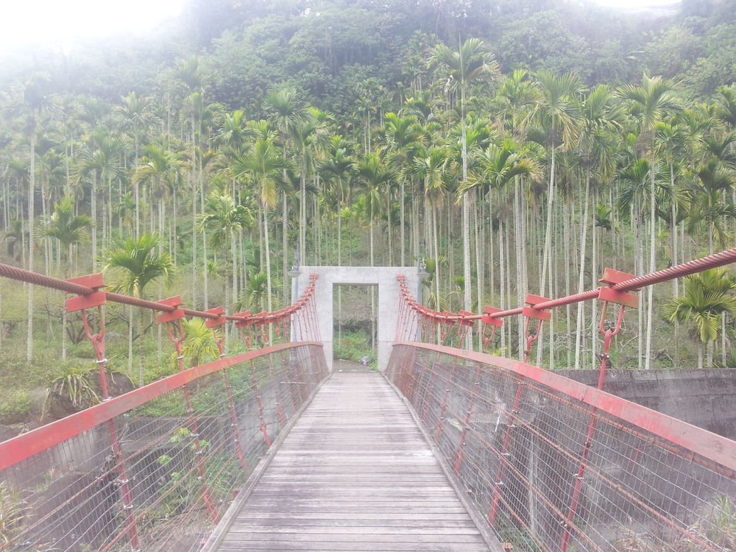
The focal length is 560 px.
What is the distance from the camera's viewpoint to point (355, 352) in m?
24.2

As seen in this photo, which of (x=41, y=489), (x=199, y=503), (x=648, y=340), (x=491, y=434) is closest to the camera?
(x=41, y=489)

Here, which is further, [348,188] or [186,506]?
[348,188]

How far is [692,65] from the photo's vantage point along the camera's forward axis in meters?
37.0

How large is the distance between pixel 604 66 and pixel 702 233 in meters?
24.1

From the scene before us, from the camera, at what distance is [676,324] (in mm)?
17107

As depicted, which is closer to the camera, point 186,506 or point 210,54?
point 186,506

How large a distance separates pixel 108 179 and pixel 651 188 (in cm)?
1895

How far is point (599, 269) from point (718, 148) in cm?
1122

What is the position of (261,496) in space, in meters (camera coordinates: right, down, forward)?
(-0.71, 1.47, 3.77)

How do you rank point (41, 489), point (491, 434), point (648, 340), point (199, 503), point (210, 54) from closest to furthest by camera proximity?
point (41, 489) → point (199, 503) → point (491, 434) → point (648, 340) → point (210, 54)

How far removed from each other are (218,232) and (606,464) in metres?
14.9

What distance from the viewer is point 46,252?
20783 mm

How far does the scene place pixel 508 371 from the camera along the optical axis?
139 inches

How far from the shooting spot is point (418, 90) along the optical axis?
34.0 meters

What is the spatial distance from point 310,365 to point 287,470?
5.68 metres

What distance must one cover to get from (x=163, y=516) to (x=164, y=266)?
833 cm

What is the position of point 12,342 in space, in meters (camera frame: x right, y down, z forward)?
(-11.79, 2.21, 18.67)

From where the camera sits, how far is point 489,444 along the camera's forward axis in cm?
362

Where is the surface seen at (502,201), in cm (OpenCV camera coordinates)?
(430, -239, 1805)

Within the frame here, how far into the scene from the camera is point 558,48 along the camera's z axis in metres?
41.0

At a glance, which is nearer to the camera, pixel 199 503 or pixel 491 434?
pixel 199 503

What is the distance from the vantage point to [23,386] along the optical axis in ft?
49.8
